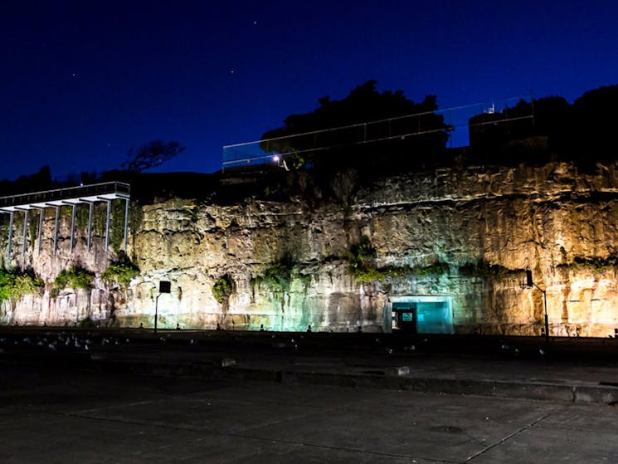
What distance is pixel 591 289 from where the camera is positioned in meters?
27.3

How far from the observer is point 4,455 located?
202 inches

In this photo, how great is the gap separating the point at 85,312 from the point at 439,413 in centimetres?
3633

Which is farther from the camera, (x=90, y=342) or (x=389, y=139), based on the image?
(x=389, y=139)

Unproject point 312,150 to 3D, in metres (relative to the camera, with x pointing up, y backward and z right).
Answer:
(5.35, -37.41, 0.22)

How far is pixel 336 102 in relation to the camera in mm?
46500

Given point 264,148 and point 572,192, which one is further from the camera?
point 264,148

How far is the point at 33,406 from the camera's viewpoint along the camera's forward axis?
7781 mm

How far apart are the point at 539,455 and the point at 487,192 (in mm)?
26311

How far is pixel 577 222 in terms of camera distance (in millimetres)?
28000

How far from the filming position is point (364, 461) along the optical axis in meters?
5.02

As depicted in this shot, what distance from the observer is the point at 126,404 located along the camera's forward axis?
793 centimetres

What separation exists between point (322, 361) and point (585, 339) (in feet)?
48.0

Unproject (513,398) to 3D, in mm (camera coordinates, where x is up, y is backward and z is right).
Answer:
(-2513, -8570, 3089)

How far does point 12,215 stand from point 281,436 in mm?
45344

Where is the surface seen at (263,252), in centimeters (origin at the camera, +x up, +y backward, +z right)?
(-127, -3484, -280)

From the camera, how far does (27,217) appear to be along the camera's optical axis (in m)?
44.1

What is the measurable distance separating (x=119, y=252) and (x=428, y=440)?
120 feet

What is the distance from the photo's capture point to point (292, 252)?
111ft

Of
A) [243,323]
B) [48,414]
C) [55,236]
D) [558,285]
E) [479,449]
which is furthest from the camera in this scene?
[55,236]

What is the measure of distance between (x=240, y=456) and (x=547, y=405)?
16.1 feet

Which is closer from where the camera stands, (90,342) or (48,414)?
(48,414)

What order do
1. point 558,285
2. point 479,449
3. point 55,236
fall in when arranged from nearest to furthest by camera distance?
point 479,449, point 558,285, point 55,236
